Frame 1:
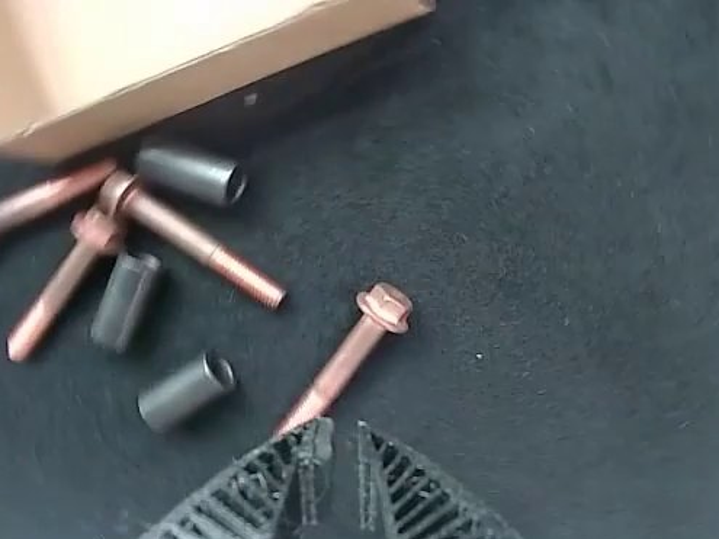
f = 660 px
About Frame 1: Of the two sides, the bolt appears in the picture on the left.
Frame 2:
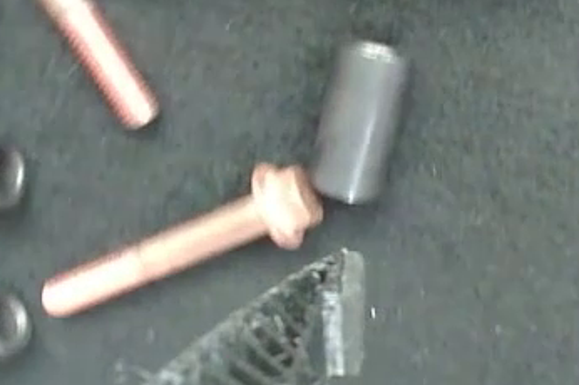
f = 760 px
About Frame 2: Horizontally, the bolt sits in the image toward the left.
